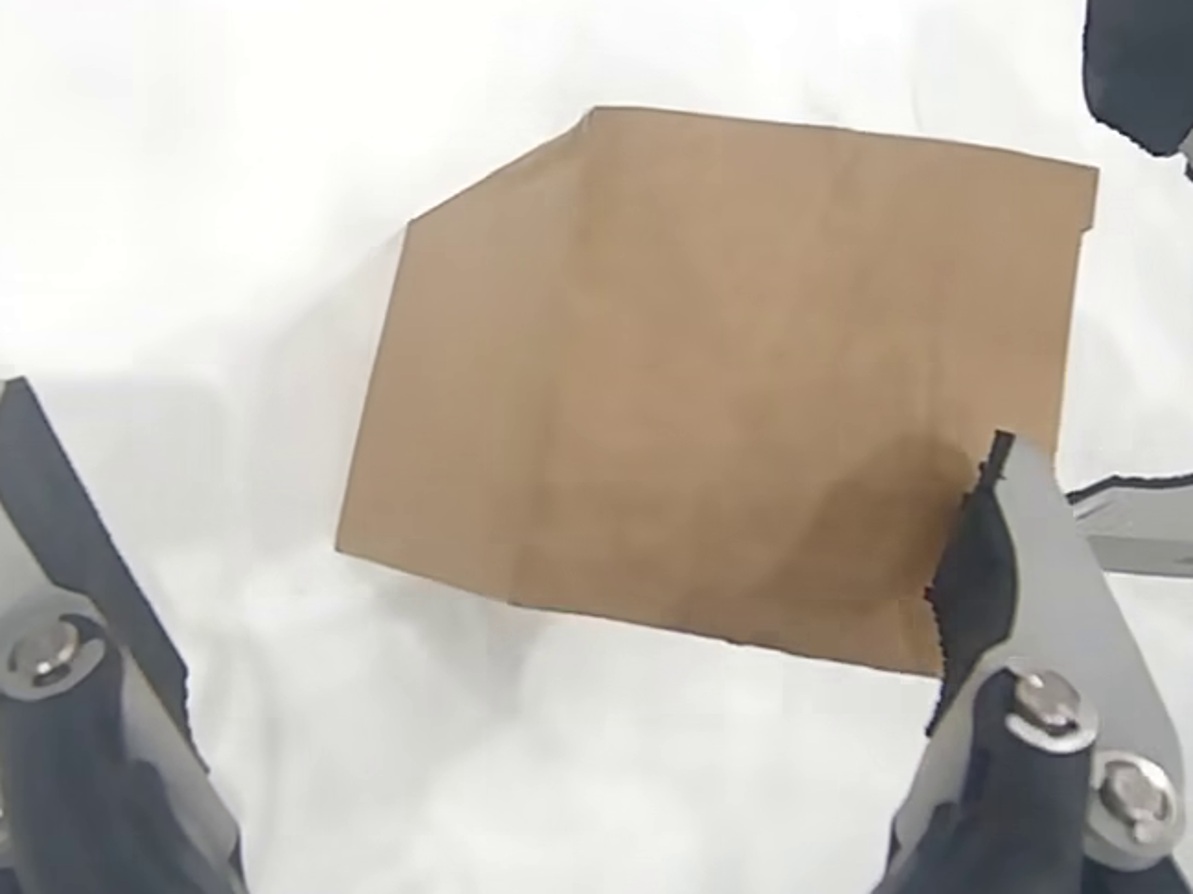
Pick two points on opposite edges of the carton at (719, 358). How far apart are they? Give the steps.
True size ≈ 7.3 cm
Edges: (671, 627), (762, 122)
Apparent size = √((762 − 671)² + (627 − 122)²) = 513 px
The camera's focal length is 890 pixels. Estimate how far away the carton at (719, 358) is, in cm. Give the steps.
Distance from the camera = focal length × true size ÷ apparent size = 890 × 7.3 ÷ 513 = 12.7 cm
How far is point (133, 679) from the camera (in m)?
0.082
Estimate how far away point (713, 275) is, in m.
0.124
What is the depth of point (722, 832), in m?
0.248
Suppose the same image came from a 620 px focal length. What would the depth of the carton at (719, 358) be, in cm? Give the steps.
Distance from the camera = focal length × true size ÷ apparent size = 620 × 7.3 ÷ 513 = 8.8 cm
